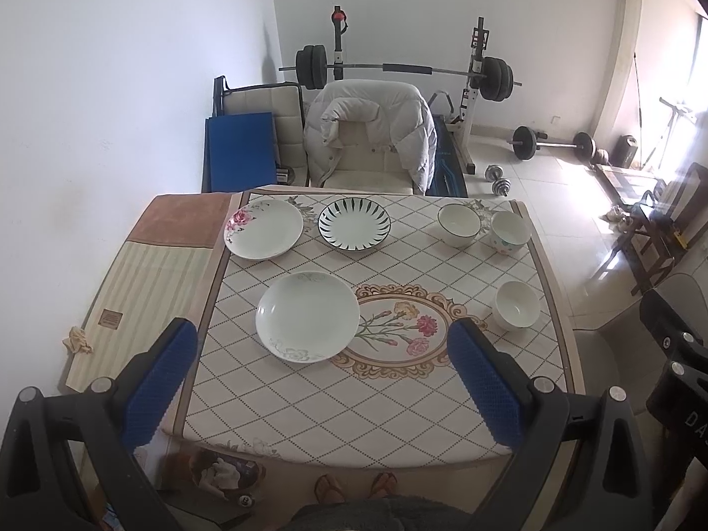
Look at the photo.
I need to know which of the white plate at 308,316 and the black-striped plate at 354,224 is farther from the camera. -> black-striped plate
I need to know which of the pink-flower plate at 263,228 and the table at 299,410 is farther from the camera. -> pink-flower plate
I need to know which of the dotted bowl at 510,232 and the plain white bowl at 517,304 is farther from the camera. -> dotted bowl
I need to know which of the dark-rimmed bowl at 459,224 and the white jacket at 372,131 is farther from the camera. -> white jacket
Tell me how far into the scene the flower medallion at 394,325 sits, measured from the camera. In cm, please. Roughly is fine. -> 59
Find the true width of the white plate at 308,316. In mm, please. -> 217
